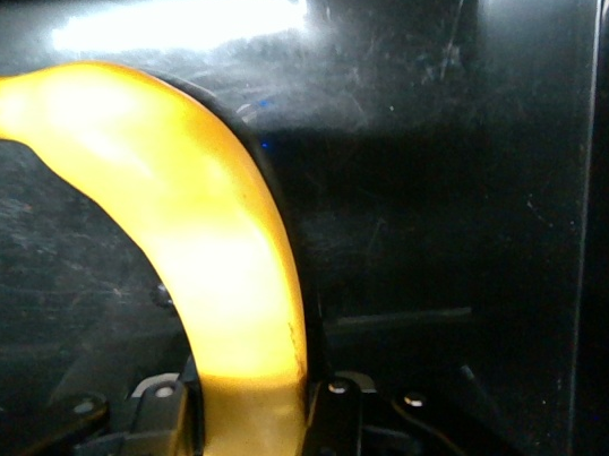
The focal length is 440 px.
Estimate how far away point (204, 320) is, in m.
0.109
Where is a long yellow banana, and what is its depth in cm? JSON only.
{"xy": [126, 138], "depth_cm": 9.8}
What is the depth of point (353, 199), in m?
0.148
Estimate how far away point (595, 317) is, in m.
0.155
